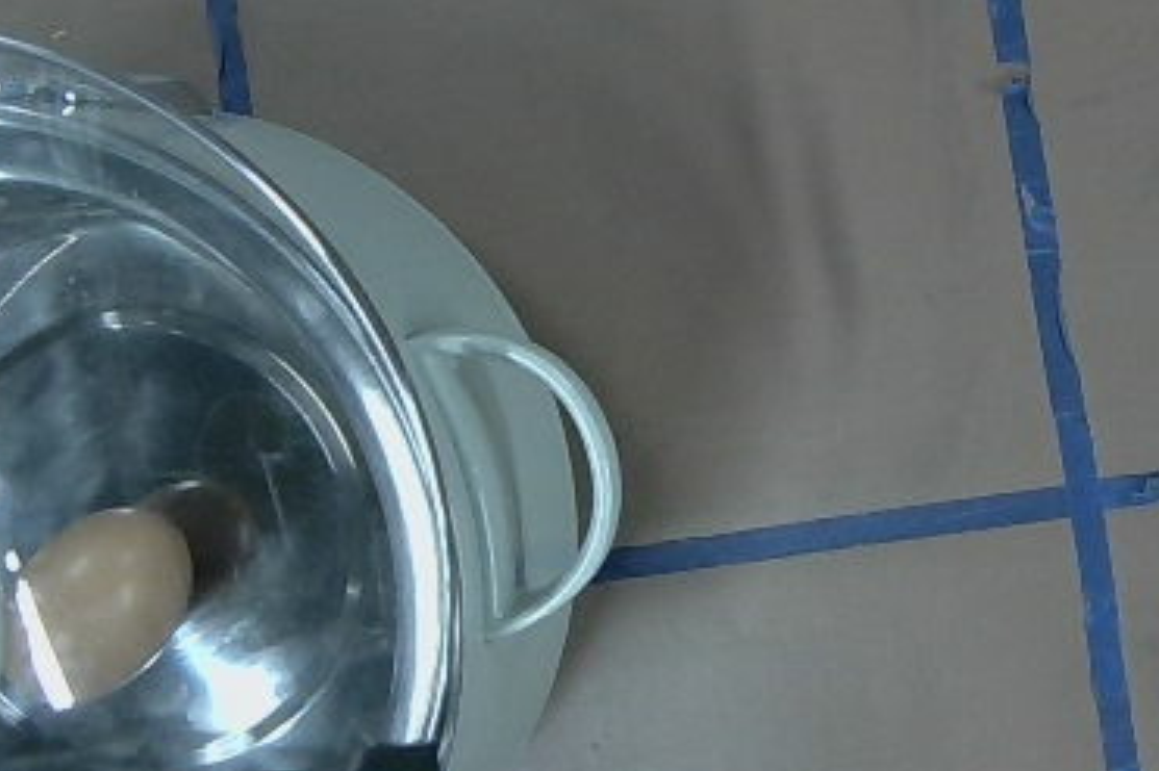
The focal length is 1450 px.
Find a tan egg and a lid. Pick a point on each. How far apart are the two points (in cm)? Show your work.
Tan egg: at (98, 600), depth ≈ 38.3 cm
Lid: at (45, 304), depth ≈ 40.8 cm
Difference in the image plane ≈ 8.2 cm
Depth difference = 40.8 − 38.3 = 2.5 cm
Total distance = √(difference in the image plane² + depth difference²) = √(8.2² + 2.5²) = 8.6 cm
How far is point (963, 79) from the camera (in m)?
0.44
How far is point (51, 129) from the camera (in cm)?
33.0
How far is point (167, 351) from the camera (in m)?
0.41
